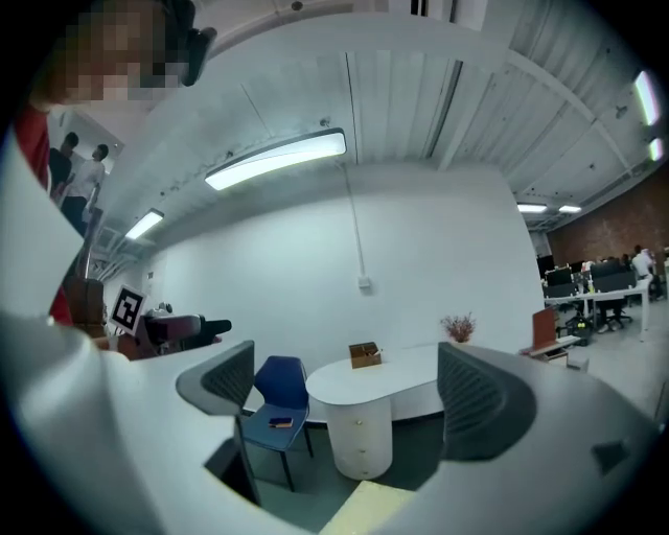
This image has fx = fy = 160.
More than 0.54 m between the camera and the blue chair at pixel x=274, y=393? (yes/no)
Yes.
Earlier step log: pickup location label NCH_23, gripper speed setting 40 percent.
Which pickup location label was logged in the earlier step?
The pickup location label logged was NCH_23.
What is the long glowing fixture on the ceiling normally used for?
Lighting the room
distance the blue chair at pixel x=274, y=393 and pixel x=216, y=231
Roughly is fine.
1.9 m.
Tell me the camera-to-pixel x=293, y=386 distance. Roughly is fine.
0.9 m.
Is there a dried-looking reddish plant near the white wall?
Yes, there is.
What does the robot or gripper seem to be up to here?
Possibly handling items around the desk
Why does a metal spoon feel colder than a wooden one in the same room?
Metal conducts heat away from your hand faster than wood does.
